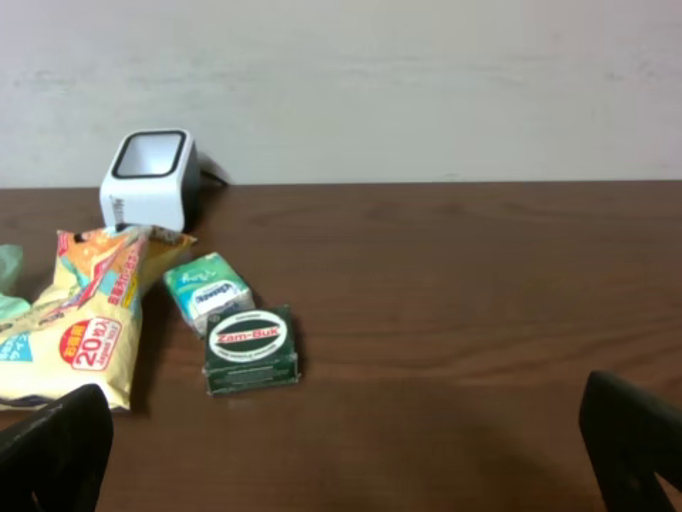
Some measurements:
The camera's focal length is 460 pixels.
In reality, the round label near (247, 336) is 2.2 in wide.
The estimated depth of the round label near (247, 336) from the camera is 12.9 in.
